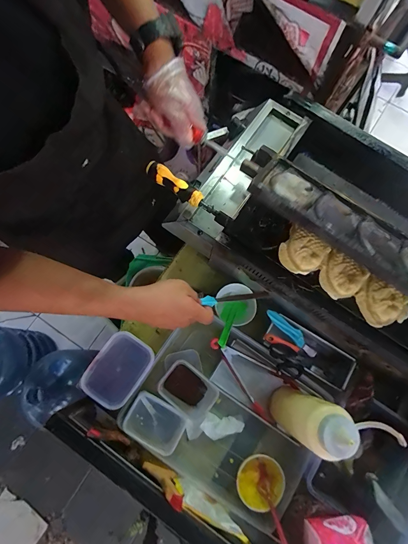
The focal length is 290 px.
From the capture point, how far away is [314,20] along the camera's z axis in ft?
2.130

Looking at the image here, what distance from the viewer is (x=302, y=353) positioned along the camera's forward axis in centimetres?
64.9

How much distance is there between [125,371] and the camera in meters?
0.553

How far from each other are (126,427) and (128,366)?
0.110 metres

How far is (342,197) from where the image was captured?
0.519 metres

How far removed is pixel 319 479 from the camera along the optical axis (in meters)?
0.571

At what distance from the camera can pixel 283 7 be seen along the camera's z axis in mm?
664

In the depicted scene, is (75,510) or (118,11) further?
(75,510)

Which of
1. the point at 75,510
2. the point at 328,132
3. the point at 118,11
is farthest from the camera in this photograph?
the point at 75,510

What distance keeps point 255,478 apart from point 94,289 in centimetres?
50.5

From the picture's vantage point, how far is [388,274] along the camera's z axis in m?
0.404

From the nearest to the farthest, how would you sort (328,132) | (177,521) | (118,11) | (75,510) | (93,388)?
(118,11) < (177,521) < (93,388) < (328,132) < (75,510)

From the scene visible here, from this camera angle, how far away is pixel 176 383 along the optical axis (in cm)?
62.6

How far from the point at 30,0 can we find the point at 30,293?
0.342 meters

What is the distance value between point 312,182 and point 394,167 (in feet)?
0.677

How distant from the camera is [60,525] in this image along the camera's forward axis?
1133 mm

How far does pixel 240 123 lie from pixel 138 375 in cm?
57.2

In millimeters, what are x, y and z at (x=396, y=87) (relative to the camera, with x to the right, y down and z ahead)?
(1097, -1050, 1641)

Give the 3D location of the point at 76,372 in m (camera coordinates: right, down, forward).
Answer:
(-0.426, 0.339, 0.967)

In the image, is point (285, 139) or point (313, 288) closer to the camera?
point (313, 288)

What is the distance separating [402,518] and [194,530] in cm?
34.6

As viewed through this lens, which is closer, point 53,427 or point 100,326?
point 53,427

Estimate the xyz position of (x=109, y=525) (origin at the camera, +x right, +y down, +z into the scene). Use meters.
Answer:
(-0.370, 0.997, 1.134)
